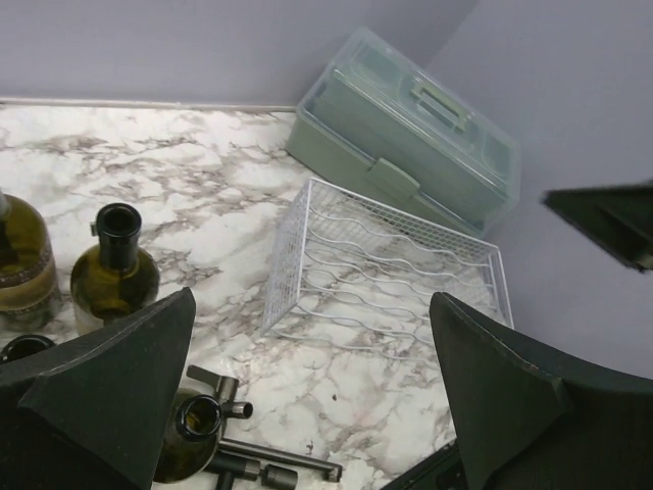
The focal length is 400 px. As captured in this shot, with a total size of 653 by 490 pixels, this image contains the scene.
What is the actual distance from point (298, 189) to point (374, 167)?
0.500 feet

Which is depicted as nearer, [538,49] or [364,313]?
[364,313]

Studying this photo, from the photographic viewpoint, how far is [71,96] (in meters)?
0.64

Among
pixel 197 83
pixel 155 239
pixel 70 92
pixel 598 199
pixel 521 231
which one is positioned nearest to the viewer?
pixel 598 199

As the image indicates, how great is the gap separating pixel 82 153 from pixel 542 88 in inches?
31.90

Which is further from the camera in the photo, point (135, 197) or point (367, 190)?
point (367, 190)

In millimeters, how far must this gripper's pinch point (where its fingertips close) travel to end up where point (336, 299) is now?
542

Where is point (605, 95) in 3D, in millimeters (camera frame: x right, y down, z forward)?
(469, -263, 672)

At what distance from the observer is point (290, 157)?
794 millimetres

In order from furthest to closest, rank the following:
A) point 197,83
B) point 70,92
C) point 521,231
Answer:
point 521,231, point 197,83, point 70,92

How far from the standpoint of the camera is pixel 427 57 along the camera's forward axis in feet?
3.03

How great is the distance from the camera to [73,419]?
0.08m

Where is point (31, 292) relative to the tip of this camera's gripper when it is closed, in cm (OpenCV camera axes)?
(-28.5, 2.3, 23.7)

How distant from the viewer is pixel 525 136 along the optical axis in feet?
2.60

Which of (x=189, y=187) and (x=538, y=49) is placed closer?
(x=189, y=187)

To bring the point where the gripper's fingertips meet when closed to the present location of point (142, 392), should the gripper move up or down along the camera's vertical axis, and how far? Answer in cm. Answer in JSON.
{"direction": "down", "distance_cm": 2.0}

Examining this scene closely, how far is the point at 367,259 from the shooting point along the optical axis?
29.98 inches

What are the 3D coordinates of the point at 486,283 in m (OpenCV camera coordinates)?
(0.348, 0.074, 0.888)

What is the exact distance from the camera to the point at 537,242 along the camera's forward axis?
0.81 meters

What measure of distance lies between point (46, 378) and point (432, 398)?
69.0 centimetres

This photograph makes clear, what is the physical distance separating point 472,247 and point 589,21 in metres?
0.43

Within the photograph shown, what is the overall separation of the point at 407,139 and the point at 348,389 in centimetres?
42.3

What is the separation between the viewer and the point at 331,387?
1.997 ft

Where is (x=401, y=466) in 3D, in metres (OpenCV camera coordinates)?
(0.108, 0.327, 0.601)

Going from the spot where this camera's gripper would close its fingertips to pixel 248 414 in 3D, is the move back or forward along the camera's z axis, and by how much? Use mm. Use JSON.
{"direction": "forward", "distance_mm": 336}

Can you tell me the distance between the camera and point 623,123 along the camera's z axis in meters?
0.66

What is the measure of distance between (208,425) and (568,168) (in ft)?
2.50
